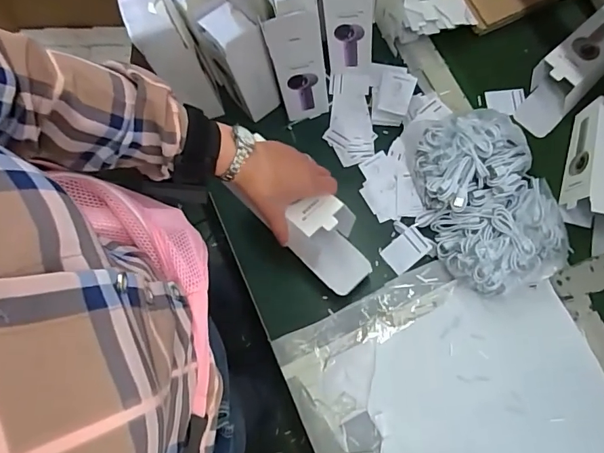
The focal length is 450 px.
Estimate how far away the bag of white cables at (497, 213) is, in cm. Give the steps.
Edges: (453, 113), (512, 289)
Actual size ≈ 27.3 cm
Size in the image = √((512 - 453)² + (289 - 113)²) = 186 px
Depth = focal length · actual size / size in the image = 450 · 27.3 / 186 = 66.0 cm
